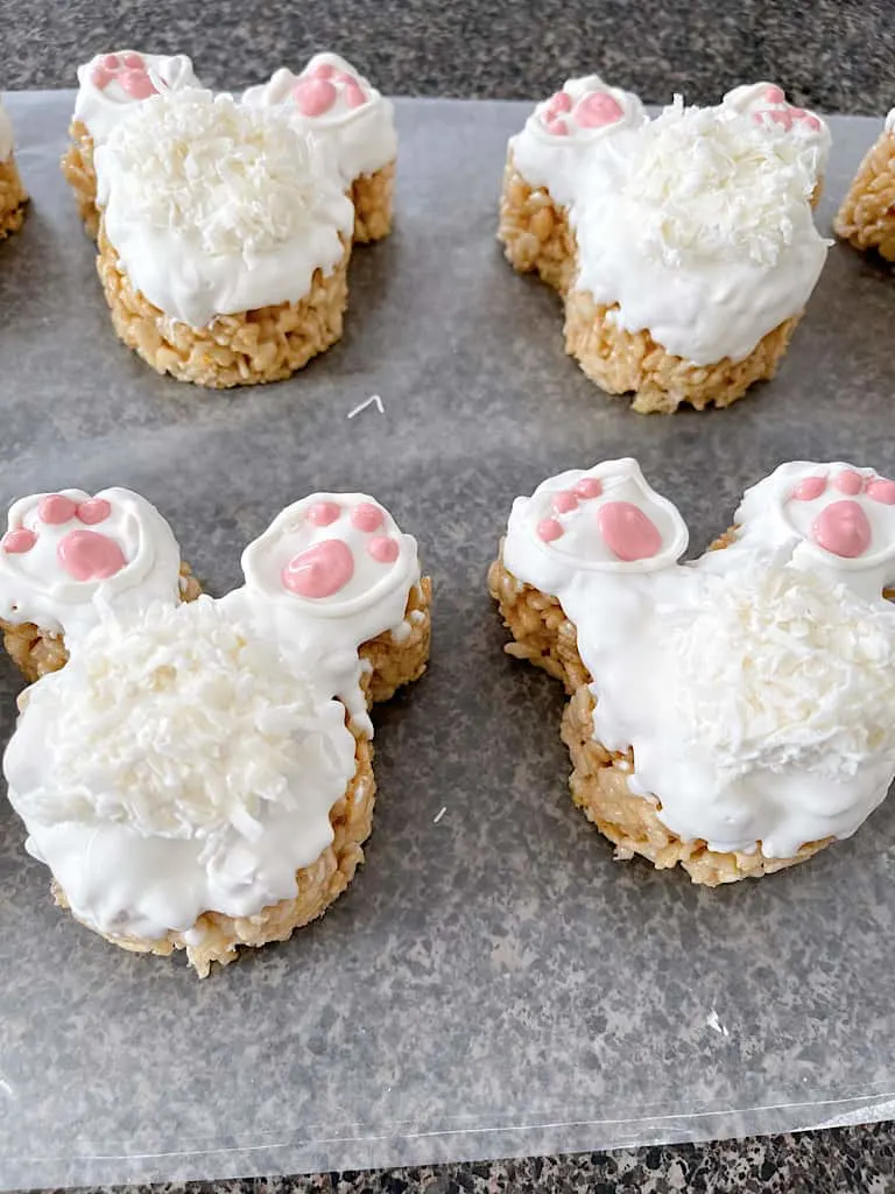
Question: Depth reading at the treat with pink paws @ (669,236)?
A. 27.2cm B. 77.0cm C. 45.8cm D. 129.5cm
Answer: C.

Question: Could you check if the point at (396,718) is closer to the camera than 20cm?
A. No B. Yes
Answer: A.

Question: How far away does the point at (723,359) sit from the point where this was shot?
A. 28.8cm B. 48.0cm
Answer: B.

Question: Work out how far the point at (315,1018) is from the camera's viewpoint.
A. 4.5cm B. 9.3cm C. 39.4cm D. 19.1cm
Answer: C.

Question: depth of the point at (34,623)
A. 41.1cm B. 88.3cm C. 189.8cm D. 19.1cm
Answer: A.

